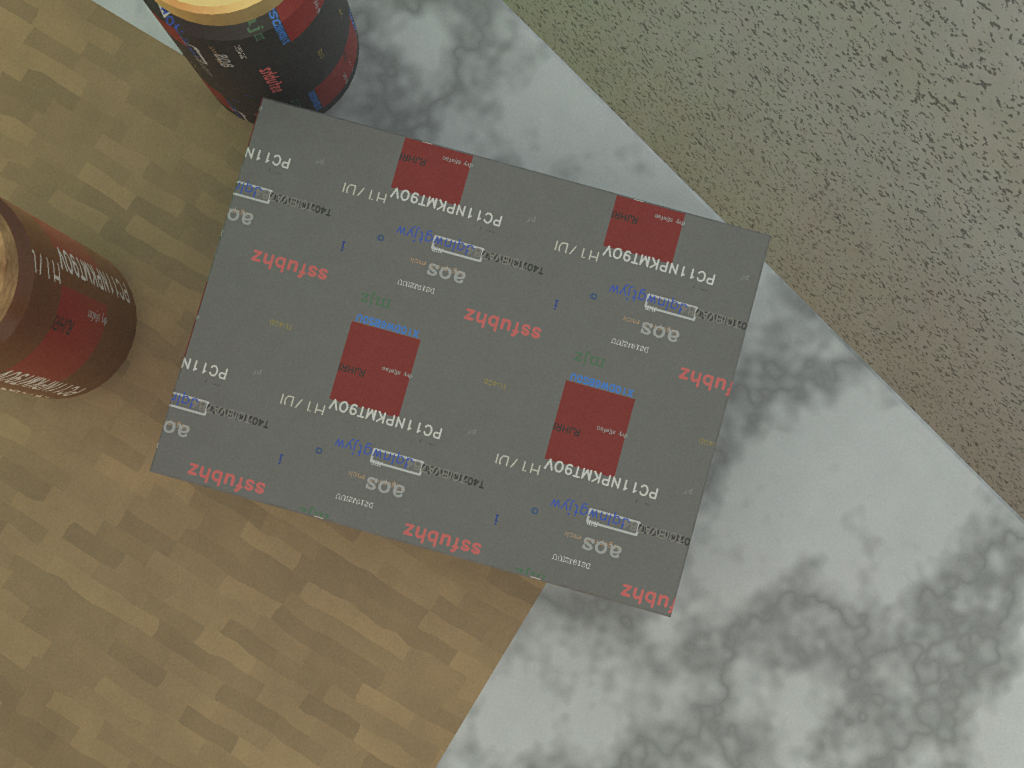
Q1. Tell me how far into the scene the box at (463, 356) sits, measured from the camera. Use centimeters. Number only.
A1. 50.4

Q2. How much distance separates the camera from point (488, 393)? Use centimeters. Number only.
A2. 50.3

Q3. Work out how far point (329, 704) is from the camera's viewpoint. Use centimeters. Number only.
A3. 55.1

Q4. Work out how far point (420, 383) is from the camera's viewpoint. Use centimeters. Number only.
A4. 50.3

Q5. What depth does the camera see point (598, 493) at? Use centimeters. Number only.
A5. 50.0

Q6. depth from camera for point (349, 167)
Use centimeters. Number only.
A6. 51.1

Q7. I'm wondering how far point (420, 383) is from the box at (463, 356). Use centimeters. Number only.
A7. 2.0

